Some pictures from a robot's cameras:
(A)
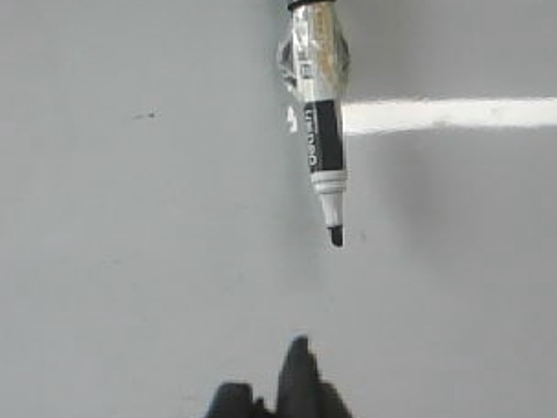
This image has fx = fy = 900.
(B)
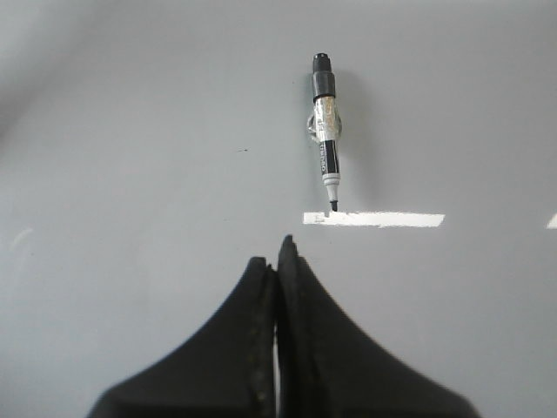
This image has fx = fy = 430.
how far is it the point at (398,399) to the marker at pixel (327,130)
30.3 cm
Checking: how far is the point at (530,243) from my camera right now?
36.5 cm
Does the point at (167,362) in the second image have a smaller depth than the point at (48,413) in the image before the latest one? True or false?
True
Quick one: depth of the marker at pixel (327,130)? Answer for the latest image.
35.1 cm
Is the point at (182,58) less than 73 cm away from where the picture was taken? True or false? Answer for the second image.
True
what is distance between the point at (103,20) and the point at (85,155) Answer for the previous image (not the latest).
5.5 cm
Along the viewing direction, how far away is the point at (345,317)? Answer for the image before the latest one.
38.3 cm
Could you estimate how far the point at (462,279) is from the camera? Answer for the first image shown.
38.5 cm
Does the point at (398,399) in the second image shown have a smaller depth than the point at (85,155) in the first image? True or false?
True
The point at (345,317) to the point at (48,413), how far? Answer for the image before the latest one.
13.2 cm
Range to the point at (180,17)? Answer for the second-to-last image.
37.6 cm
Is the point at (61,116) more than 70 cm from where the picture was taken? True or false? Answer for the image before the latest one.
False
